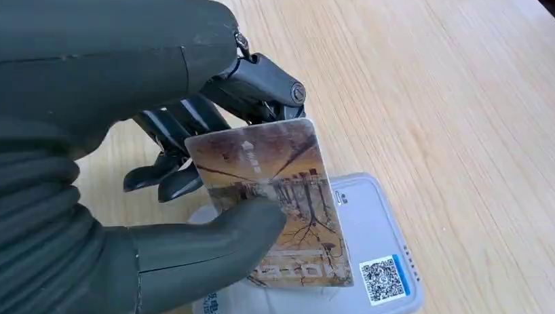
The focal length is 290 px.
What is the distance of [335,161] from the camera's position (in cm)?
24.9

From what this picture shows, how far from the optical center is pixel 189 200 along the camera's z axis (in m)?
0.213

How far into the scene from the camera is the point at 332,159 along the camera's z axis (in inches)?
9.79

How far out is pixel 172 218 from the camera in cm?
20.5

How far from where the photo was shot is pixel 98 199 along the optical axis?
0.200 m

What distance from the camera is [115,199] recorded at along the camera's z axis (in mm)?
203

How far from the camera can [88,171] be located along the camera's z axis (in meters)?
0.206

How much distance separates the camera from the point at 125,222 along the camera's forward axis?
0.198 meters

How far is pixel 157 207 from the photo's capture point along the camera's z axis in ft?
0.677
